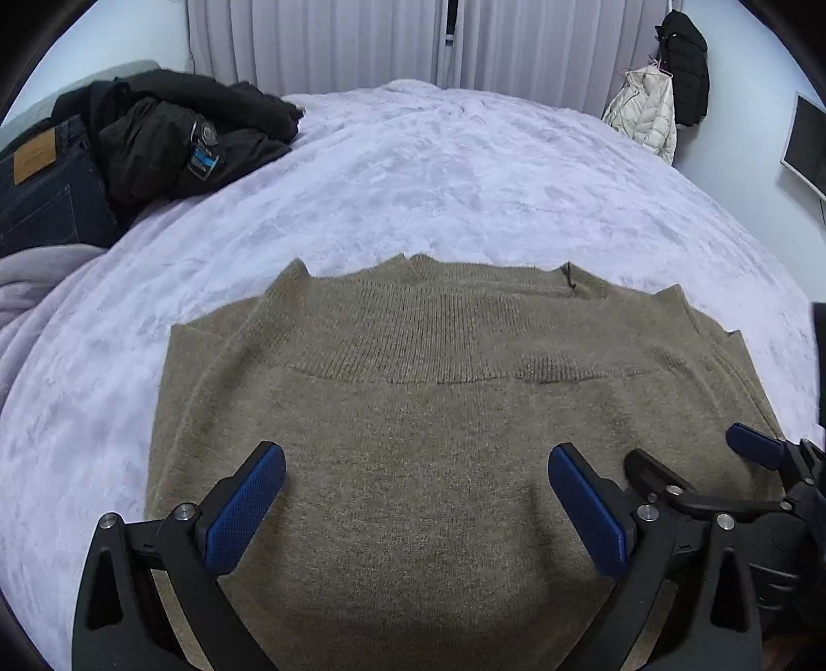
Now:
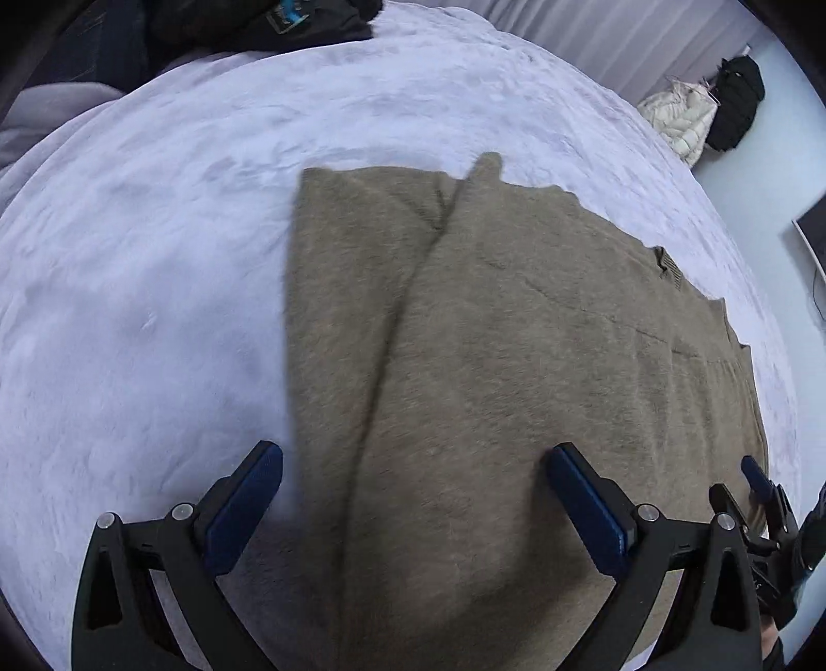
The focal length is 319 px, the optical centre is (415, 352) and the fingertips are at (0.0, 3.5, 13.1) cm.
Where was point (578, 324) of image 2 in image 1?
[346, 397]
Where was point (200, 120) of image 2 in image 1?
[143, 282]
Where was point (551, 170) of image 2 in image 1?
[412, 236]
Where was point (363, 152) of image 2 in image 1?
[228, 291]
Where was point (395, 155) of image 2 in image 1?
[250, 285]
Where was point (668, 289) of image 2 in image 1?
[564, 309]
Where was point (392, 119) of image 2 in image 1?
[262, 248]
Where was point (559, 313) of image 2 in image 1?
[331, 389]
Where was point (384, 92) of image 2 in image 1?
[264, 220]
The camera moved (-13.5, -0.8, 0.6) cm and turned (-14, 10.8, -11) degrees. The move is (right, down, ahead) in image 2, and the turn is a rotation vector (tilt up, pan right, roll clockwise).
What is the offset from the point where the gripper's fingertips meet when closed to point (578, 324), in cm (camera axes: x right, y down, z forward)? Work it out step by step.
Match in image 1: (346, 397)
Lens distortion: large, but it mostly cancels out here
Corrected for the turn = (346, 397) rotated by (14, -10.8, 11) degrees = (279, 298)
Parallax in x = 279 − 578 = -299 px
Pixels from centre = 279 − 415 = -136 px
Depth = (focal length × move right − pixels from centre × move ahead) / parallax = (319 × (-13.5) − (-136) × 0.6) / (-299) = (-4306.5 − (-81.6)) / (-299) = -4224.9 / (-299) = 14.1 cm
Right of the camera ≈ 8.0 cm
Down from the camera ≈ -1.4 cm
From the fingertips = (right, down, depth) − fingertips = (8.0, -1.4, 14.1) − (0.0, 3.5, 13.1) = (8.0, -4.9, 1.0) cm
If I closed now, would that point be between the fingertips? no
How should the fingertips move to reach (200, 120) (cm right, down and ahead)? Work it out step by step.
Match in image 1: (143, 282)
Lens distortion: too large to triangulate
Depth by eye ≈ 14.2 cm
Right of the camera ≈ -15.3 cm
Down from the camera ≈ -16.6 cm
From the fingertips = (right, down, depth) − fingertips = (-15.3, -16.6, 14.2) − (0.0, 3.5, 13.1) = (-15.3, -20.1, 1.1) cm
If I closed now, would that point be between the fingertips? no
